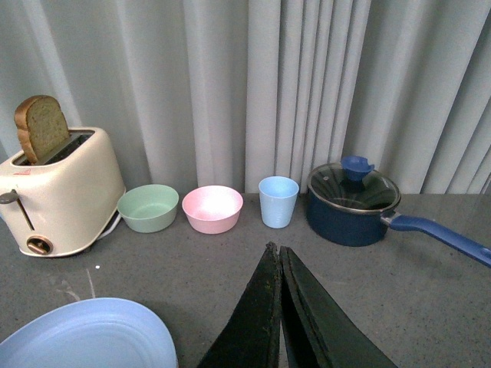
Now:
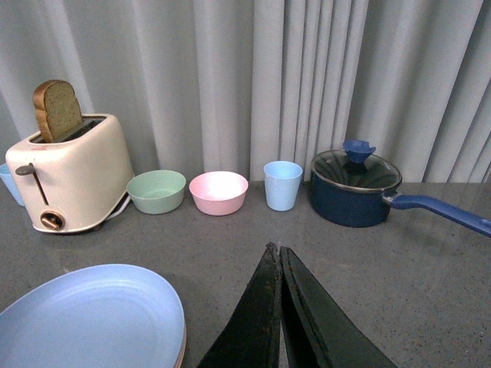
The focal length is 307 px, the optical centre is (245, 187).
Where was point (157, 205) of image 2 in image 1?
[149, 224]
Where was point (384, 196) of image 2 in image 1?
[382, 217]
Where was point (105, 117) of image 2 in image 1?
[93, 131]
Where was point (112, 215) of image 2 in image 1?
[102, 234]
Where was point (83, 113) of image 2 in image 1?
[69, 127]
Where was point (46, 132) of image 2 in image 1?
[30, 152]
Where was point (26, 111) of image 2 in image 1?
[9, 124]
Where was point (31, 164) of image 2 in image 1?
[13, 191]
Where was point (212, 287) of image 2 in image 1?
[206, 317]
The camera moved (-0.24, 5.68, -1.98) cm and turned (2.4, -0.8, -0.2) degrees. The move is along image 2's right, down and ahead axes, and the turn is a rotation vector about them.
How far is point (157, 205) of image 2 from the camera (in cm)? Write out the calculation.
Same point in image 1: (149, 224)
Lens distortion: small
With the camera's turn undone = (149, 224) rotated by (-2.4, 0.8, 0.2) degrees = (153, 237)
Disparity in y = 237 - 205 = 32 px
Pixels from centre = 237 - 187 = 50 px
Depth = (focal length * move down - pixels from centre * move ahead) / disparity = (307 * 5.68 - 50 * (-1.98)) / 32 = (1743.76 - (-99)) / 32 = 1842.76 / 32 = 57.6 cm
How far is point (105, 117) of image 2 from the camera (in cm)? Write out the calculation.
Same point in image 1: (93, 131)
Lens distortion: small
With the camera's turn undone = (93, 131) rotated by (-2.4, 0.8, 0.2) degrees = (99, 144)
Disparity in y = 144 - 117 = 27 px
Pixels from centre = 144 - 187 = -43 px
Depth = (focal length * move down - pixels from centre * move ahead) / disparity = (307 * 5.68 - (-43) * (-1.98)) / 27 = (1743.76 - 85.14) / 27 = 1658.62 / 27 = 61.4 cm
